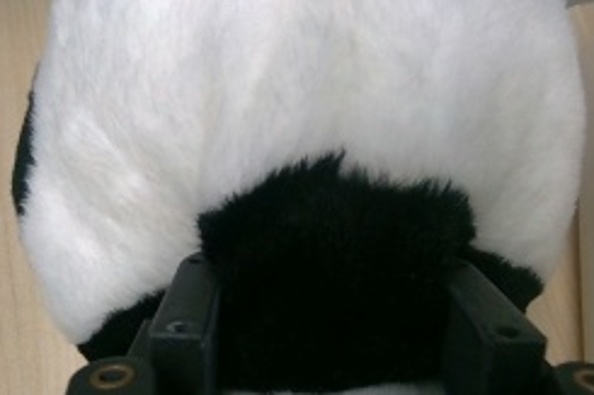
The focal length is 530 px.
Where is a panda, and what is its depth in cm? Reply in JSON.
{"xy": [306, 115], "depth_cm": 8.0}
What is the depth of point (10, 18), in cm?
23.8
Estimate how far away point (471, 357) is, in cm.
7.5
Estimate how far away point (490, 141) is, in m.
0.085
